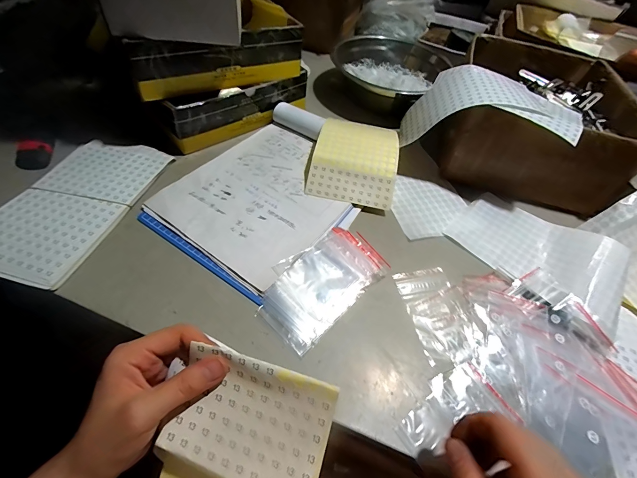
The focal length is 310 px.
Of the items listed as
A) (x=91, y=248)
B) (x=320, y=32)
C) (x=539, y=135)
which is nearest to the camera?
(x=91, y=248)

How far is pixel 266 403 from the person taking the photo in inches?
9.65

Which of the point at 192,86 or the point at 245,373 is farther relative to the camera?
the point at 192,86

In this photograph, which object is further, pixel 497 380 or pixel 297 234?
pixel 297 234

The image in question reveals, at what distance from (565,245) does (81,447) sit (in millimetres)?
551

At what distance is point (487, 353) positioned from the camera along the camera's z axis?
1.102ft

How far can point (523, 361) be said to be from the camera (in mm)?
330

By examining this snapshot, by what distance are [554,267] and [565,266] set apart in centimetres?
1.3

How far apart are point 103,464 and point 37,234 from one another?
10.41 inches

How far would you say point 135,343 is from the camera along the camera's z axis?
24.5cm

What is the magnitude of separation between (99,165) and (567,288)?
62.0 cm

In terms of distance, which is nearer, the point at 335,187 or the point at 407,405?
the point at 407,405

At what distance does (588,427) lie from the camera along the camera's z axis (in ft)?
0.981

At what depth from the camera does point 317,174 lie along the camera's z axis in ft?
1.483

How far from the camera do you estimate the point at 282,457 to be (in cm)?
23.1

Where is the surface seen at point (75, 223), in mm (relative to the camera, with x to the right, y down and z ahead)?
(-282, -18, 364)

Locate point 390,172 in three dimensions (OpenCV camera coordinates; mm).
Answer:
(103, -95, 449)

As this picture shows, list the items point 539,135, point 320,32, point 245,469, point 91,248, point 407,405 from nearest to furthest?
point 245,469
point 407,405
point 91,248
point 539,135
point 320,32

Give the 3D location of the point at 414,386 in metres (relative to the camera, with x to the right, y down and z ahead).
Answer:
(0.095, 0.146, 0.310)

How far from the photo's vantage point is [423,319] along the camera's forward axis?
1.157ft

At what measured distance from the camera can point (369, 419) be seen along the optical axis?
11.40 inches

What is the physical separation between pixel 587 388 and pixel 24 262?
23.40 inches

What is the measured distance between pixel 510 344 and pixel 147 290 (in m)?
0.396
